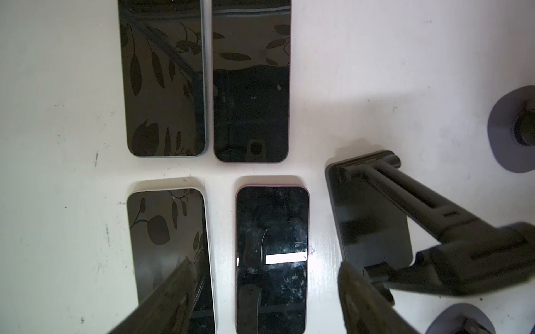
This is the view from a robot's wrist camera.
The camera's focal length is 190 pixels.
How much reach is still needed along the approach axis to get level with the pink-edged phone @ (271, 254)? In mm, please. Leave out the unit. 65
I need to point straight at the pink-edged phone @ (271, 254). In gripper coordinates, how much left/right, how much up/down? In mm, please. 5 to the right and 68 down
